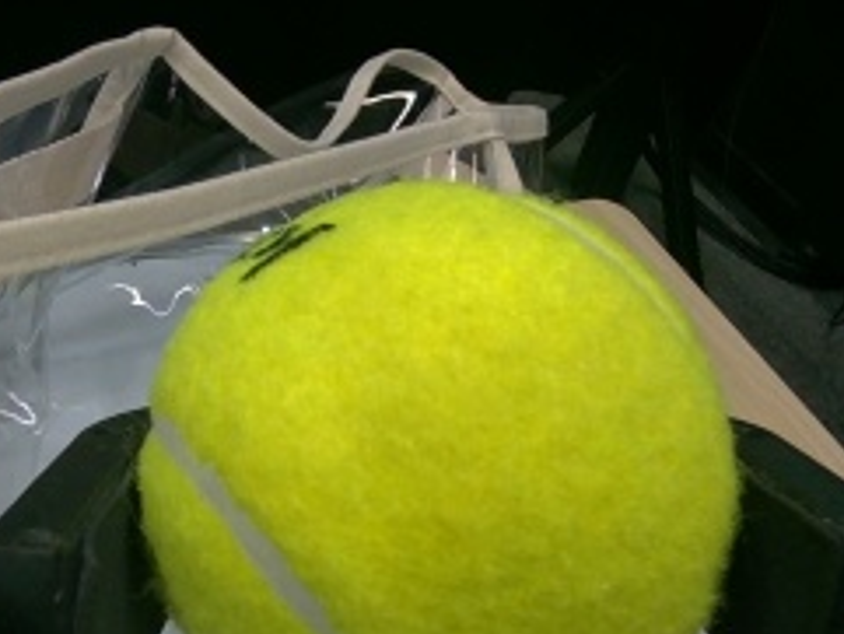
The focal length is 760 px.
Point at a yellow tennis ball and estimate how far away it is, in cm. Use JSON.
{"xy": [439, 474], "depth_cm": 6.5}
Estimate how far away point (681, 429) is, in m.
0.071
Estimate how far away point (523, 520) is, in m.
0.065
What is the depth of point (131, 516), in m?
0.080
